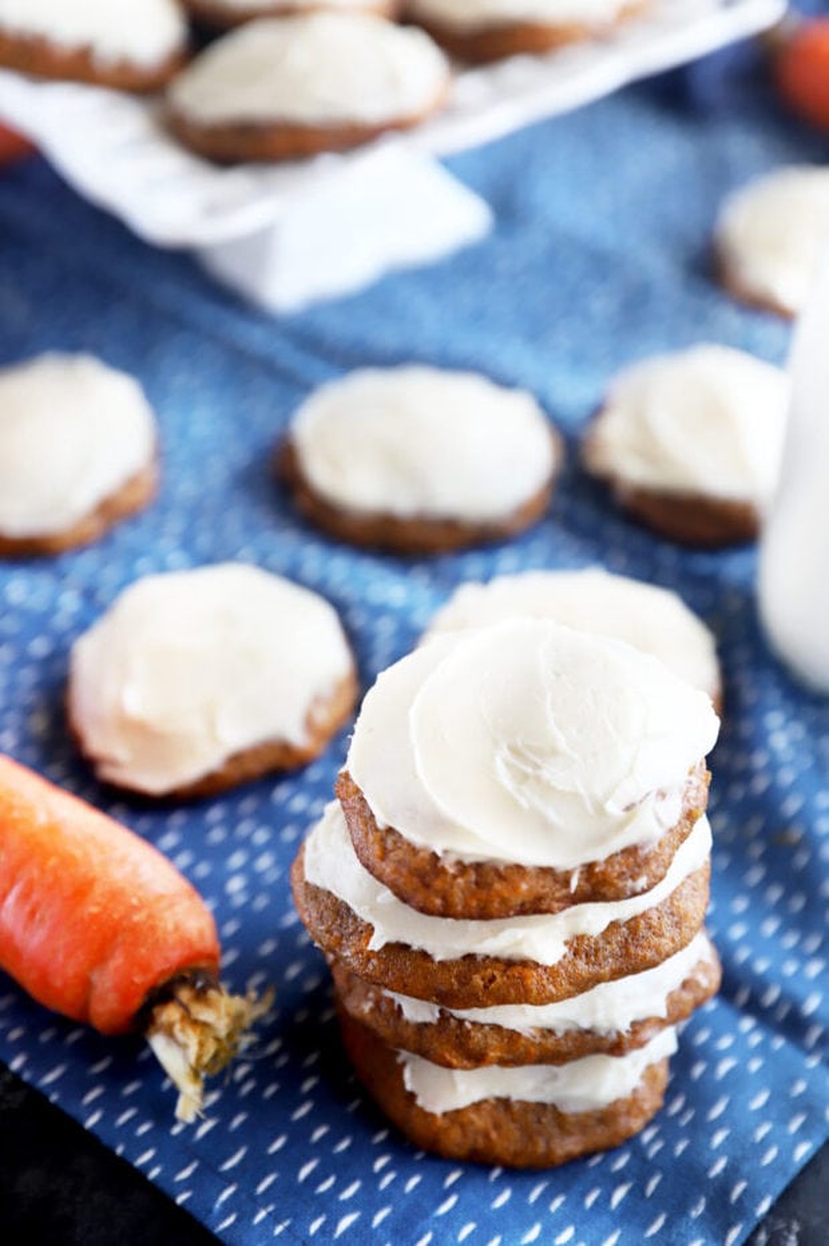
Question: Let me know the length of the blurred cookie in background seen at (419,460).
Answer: Approximately 6.4 centimeters.

